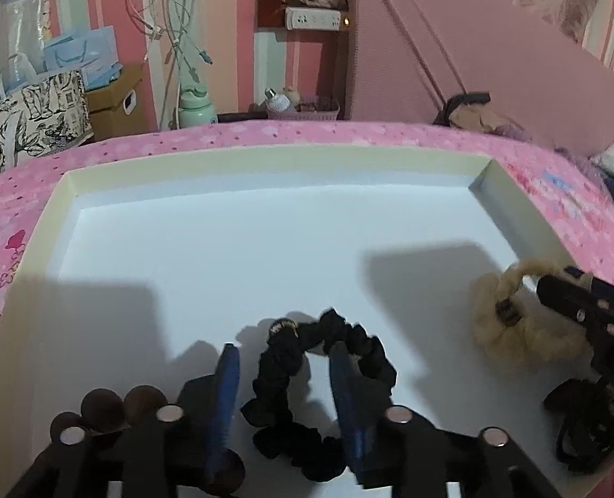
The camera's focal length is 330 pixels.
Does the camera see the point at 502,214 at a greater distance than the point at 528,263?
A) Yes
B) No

A

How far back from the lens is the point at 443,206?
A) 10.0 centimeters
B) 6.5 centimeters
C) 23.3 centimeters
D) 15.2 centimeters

C

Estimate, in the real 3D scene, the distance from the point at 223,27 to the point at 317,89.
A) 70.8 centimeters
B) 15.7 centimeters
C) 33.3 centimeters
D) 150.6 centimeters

C

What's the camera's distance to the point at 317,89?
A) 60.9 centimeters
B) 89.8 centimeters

B

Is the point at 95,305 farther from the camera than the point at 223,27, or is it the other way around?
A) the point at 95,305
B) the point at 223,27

B

